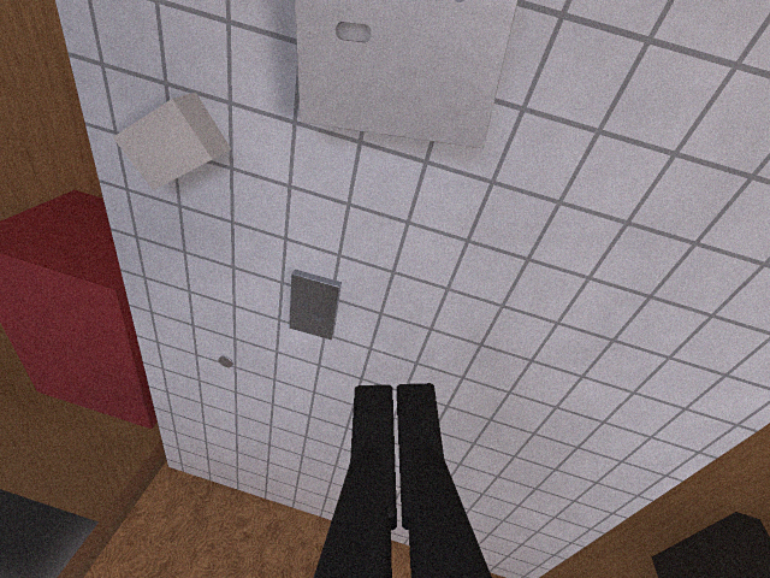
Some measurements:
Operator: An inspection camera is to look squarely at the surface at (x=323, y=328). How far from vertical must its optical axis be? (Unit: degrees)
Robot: 0
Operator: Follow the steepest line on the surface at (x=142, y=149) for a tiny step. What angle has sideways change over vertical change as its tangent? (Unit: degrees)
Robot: 90
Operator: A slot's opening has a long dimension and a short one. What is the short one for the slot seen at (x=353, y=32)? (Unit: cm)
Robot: 0.9
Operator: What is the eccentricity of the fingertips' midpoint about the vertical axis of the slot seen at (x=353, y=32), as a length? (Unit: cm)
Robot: 9.6
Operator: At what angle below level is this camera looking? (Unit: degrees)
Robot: 53
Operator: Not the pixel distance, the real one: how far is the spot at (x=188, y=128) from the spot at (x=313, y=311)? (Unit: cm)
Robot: 19.9
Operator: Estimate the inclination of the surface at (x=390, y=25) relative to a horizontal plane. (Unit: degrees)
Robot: 0
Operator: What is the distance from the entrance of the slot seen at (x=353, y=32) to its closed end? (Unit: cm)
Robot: 0.7
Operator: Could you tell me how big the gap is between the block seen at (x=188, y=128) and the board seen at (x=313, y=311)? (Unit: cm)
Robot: 12.3
